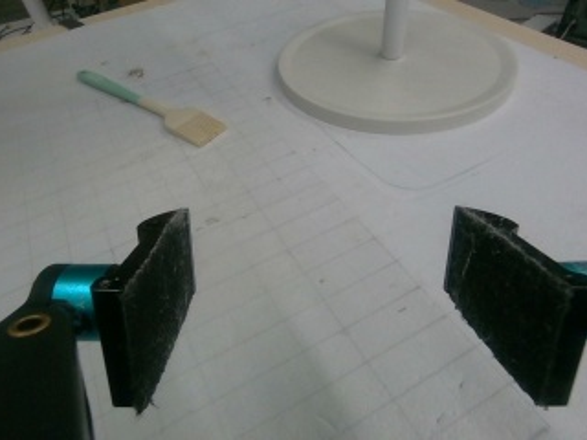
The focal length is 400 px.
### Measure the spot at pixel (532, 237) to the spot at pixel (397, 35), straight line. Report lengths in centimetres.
20.7 centimetres or so.

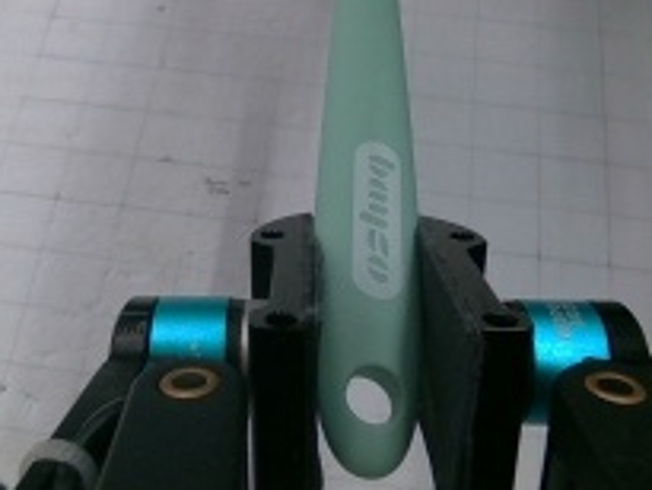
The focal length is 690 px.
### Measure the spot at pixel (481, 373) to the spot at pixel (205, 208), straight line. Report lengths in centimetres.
17.2 centimetres or so.

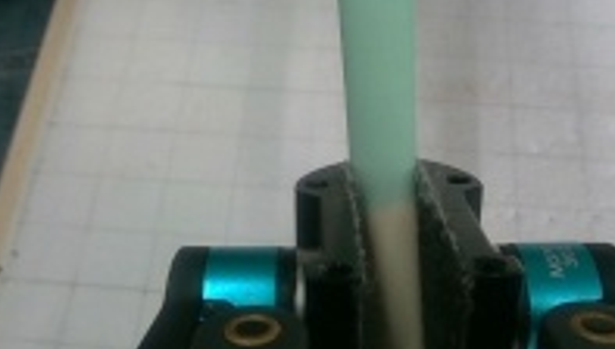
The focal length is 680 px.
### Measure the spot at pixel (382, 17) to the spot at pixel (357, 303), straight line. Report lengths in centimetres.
4.1 centimetres or so.

